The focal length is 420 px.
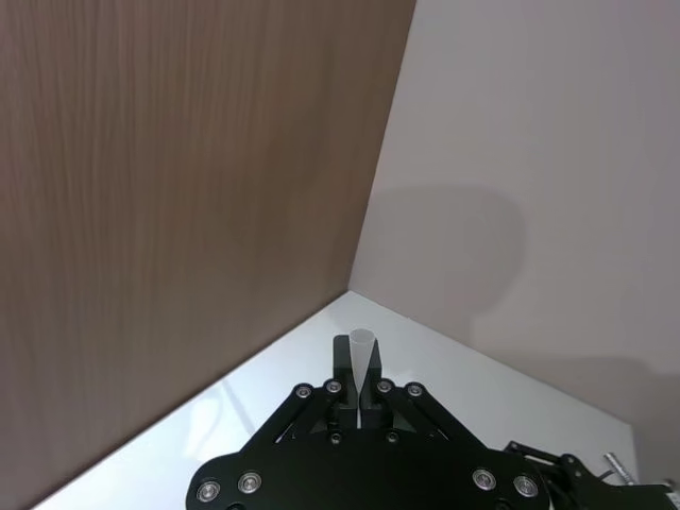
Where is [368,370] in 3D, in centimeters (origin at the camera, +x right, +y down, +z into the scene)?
(1.1, 4.2, 15.6)

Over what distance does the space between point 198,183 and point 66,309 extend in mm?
149

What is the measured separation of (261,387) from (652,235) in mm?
544

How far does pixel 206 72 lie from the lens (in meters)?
0.34

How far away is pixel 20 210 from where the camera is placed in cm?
26.2

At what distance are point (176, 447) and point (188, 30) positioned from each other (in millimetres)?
391

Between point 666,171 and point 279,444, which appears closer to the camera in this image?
point 279,444

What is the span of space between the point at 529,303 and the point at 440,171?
0.25m

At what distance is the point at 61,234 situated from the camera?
0.29 m

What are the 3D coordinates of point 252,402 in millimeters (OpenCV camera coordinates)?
(-106, 177, 509)

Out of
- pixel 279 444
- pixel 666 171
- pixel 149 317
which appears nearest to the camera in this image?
pixel 279 444

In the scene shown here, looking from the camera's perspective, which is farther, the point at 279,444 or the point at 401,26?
the point at 401,26

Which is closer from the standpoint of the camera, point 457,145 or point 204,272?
point 204,272

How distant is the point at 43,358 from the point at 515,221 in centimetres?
58.9

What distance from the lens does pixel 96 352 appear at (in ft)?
1.17

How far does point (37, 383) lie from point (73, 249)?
4.34 inches

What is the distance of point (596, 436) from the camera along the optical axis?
589 mm

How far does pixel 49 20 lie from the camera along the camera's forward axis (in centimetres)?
23.7

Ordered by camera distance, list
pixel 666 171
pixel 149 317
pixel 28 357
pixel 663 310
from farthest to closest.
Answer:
pixel 663 310, pixel 666 171, pixel 149 317, pixel 28 357

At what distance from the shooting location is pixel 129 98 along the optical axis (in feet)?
0.97

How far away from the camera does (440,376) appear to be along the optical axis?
2.082ft

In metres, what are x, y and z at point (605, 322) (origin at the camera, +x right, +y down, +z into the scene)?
(0.385, 0.094, 0.600)

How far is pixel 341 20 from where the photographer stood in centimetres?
46.9
